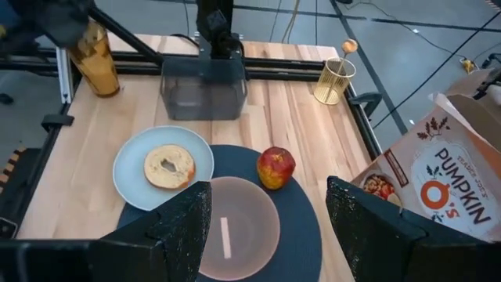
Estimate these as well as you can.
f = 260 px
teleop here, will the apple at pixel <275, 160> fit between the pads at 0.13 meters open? Yes
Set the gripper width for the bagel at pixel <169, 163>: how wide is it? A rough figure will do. About 0.10 meters, judging by the image.
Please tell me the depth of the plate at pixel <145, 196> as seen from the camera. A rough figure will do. It's 0.48 meters away.
